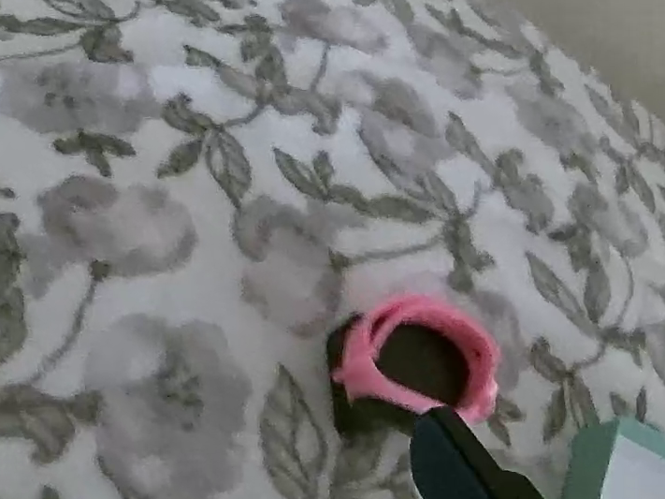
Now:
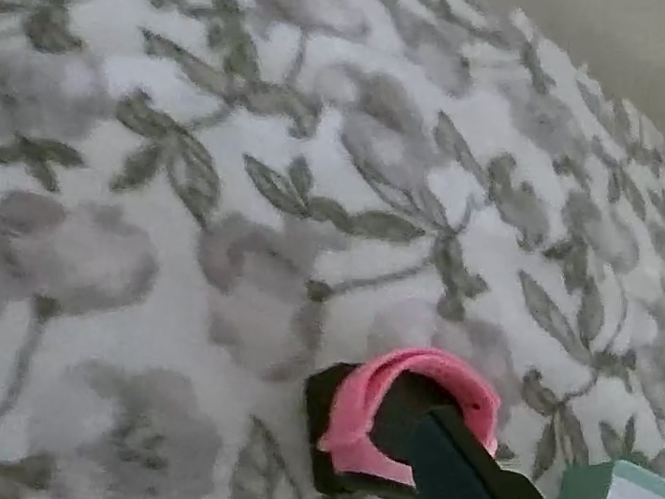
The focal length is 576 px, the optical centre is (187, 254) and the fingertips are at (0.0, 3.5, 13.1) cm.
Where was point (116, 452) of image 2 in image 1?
[157, 392]
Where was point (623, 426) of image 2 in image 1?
[634, 397]
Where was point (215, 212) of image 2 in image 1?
[247, 195]
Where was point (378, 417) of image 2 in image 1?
[387, 354]
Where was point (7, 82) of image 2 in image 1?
[67, 87]
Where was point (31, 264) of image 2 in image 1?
[87, 234]
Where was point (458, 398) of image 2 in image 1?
[461, 346]
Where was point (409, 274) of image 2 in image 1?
[420, 250]
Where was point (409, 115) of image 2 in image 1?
[421, 115]
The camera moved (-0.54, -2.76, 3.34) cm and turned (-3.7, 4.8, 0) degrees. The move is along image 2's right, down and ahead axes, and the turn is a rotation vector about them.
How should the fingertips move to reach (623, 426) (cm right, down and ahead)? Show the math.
Same point in image 1: (634, 397)
Lens distortion: too large to triangulate
Depth by eye ≈ 22.6 cm
Right of the camera ≈ 22.7 cm
Down from the camera ≈ 9.0 cm
From the fingertips = (right, down, depth) − fingertips = (22.7, 9.0, 22.6) − (0.0, 3.5, 13.1) = (22.7, 5.5, 9.5) cm
Between the fingers? no
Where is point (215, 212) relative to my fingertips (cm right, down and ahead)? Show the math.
Same point in image 1: (247, 195)
Lens distortion: small
With the camera's turn undone = (247, 195) rotated by (3.7, -4.8, 0) degrees = (199, 157)
Disparity in y = 157 − 212 = -55 px
Pixels from centre = 157 − 254 = -97 px
Depth = (focal length × move down − pixels from centre × move ahead) / disparity = (576 × (-2.76) − (-97) × 3.34) / (-55) = (-1589.76 − (-323.98)) / (-55) = -1265.78 / (-55) = 23.0 cm
Right of the camera = (x − centre x) × depth / focal length = (215 − 187) × 23.0 / 576 = 1.1 cm
Down from the camera = (y − centre y) × depth / focal length = (212 − 254) × 23.0 / 576 = -1.7 cm
From the fingertips = (right, down, depth) − fingertips = (1.1, -1.7, 23.0) − (0.0, 3.5, 13.1) = (1.1, -5.2, 9.9) cm
Between the fingers? no
